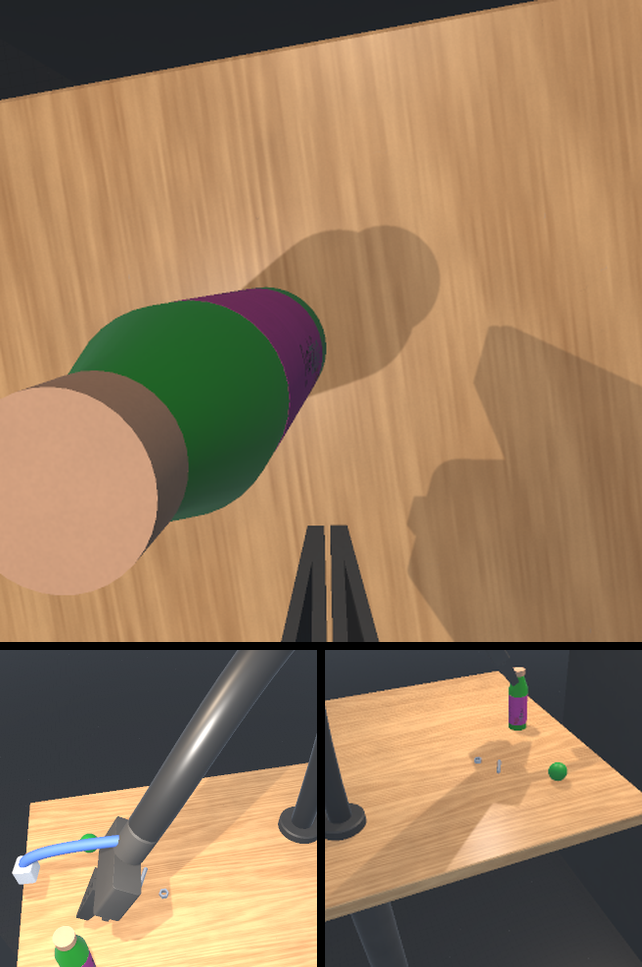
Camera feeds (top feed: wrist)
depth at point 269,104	22.4cm.
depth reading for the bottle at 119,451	8.2cm.
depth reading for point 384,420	23.0cm.
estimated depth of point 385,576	23.6cm.
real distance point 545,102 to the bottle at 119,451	19.5cm.
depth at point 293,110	22.3cm.
